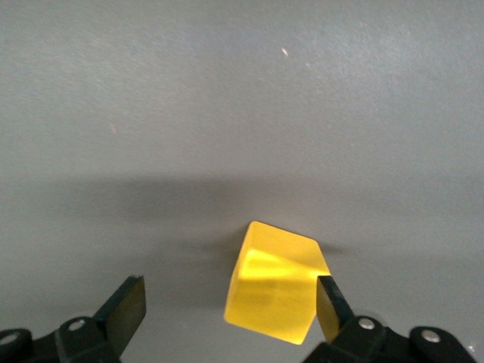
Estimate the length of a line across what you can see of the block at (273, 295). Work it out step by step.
True span ~ 6.6 cm
Edges: (261, 334), (294, 234)
Apparent span = sqrt((294 - 261)**2 + (334 - 234)**2) = 105 px
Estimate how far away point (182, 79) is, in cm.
19.4
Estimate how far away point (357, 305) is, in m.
0.218
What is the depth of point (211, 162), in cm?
20.3
